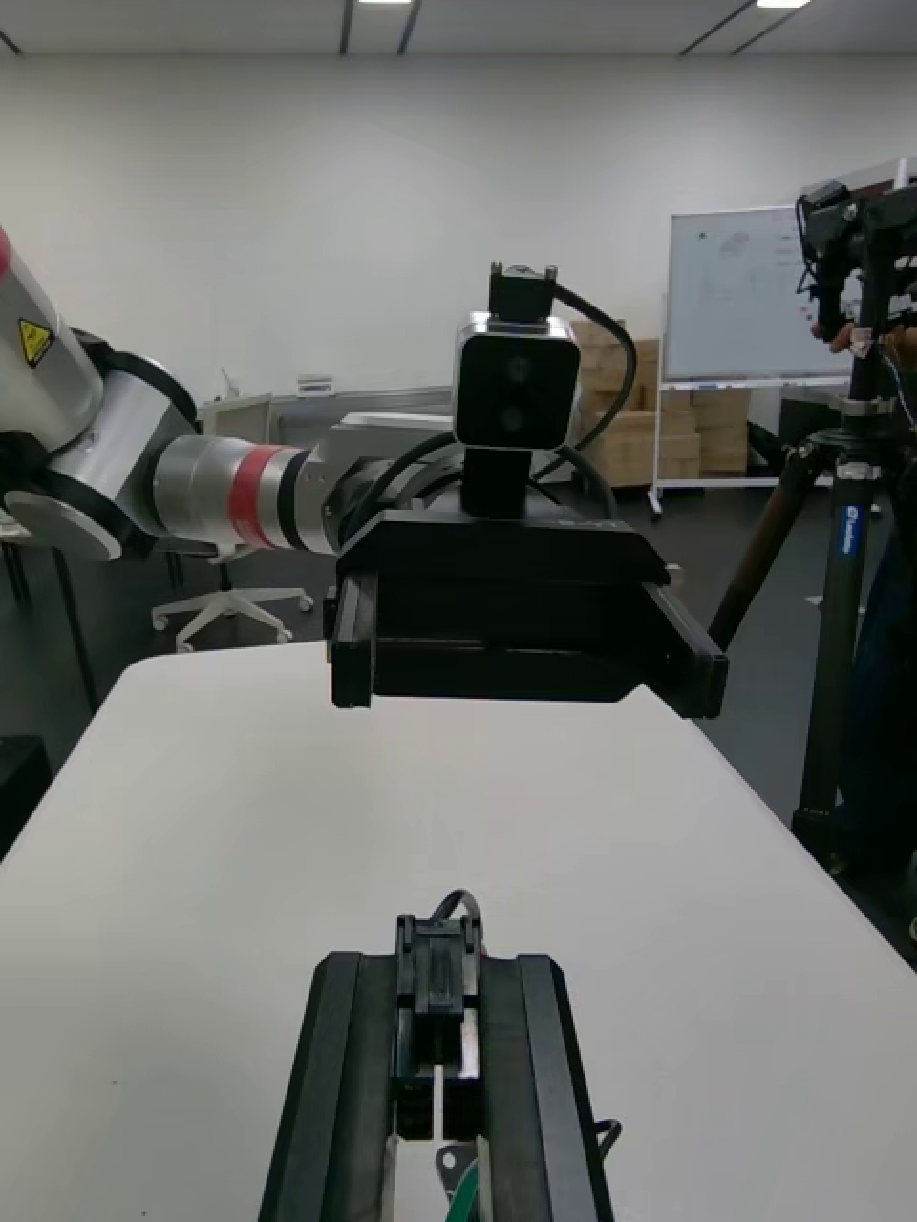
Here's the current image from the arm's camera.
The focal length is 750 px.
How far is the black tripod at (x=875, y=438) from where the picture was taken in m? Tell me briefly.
It's about 0.903 m away.

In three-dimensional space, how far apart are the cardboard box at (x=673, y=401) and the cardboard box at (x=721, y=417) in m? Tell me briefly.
It's about 0.369 m.

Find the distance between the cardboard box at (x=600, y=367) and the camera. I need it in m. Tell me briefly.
4.991 m.

